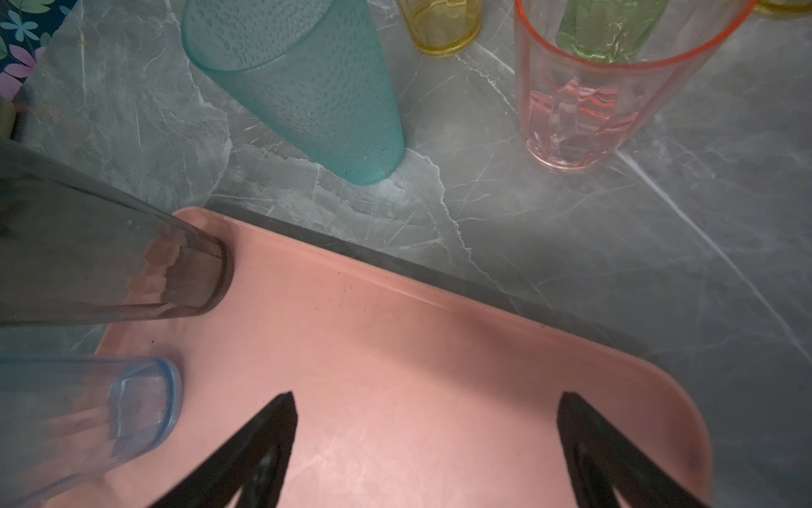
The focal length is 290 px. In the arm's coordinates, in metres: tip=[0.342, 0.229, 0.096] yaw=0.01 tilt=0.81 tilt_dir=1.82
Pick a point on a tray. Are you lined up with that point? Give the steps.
Tray: at (426, 379)
Where the gripper would land if lowered vertically: (453, 381)
Error right in the picture ≈ -0.016 m
Error up in the picture ≈ 0.000 m
Picture right, in the arm's axes = (cos(yaw), sin(yaw)) = (cos(0.01), sin(0.01)) = (1.000, 0.010)
Picture up, in the arm's axes = (-sin(yaw), cos(yaw)) = (-0.010, 1.000)
Move = error right × picture right + error up × picture up = -0.016 × (1.000, 0.010) + 0.000 × (-0.010, 1.000) = (-0.016, 0.000) m
Target = tip + move = (0.342, 0.229) + (-0.016, 0.000) = (0.326, 0.229) m
Length of the move = √((-0.016)² + 0.000²) = 0.016 m
Lined up (within 0.02 m)? 0.016 < 0.02, so yes
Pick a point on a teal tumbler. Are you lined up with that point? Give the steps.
Teal tumbler: at (294, 57)
Where the gripper would land if lowered vertically: (453, 381)
Error right in the picture ≈ -0.041 m
Error up in the picture ≈ 0.114 m
Picture right, in the arm's axes = (cos(yaw), sin(yaw)) = (cos(0.01), sin(0.01)) = (1.000, 0.010)
Picture up, in the arm's axes = (-sin(yaw), cos(yaw)) = (-0.010, 1.000)
Move = error right × picture right + error up × picture up = -0.041 × (1.000, 0.010) + 0.114 × (-0.010, 1.000) = (-0.042, 0.114) m
Target = tip + move = (0.342, 0.229) + (-0.042, 0.114) = (0.300, 0.343) m
Length of the move = √((-0.042)² + 0.114²) = 0.121 m
Lined up (within 0.02 m)? 0.121 ≥ 0.02, so no
